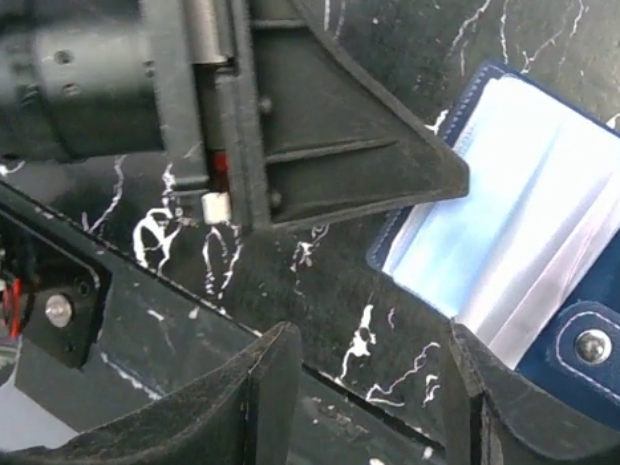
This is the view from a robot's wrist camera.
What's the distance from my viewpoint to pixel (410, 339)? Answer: Somewhere near 26.0 centimetres.
